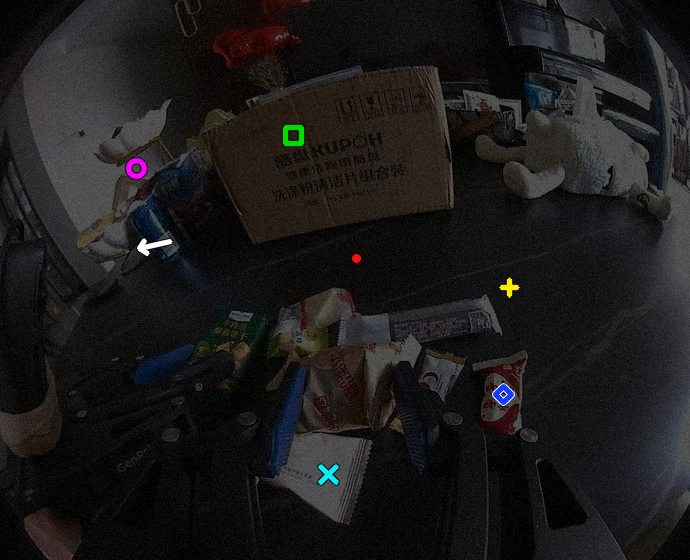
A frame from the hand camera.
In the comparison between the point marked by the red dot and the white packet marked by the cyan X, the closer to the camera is the white packet marked by the cyan X.
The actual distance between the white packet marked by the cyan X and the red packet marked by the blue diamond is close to 0.101 m.
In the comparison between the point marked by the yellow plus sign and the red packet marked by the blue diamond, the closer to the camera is the red packet marked by the blue diamond.
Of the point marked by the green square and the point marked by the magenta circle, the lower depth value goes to the point marked by the green square.
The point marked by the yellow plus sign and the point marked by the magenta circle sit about 2.917 m from each other.
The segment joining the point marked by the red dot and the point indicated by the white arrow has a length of 0.568 m.
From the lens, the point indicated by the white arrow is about 0.485 m away.
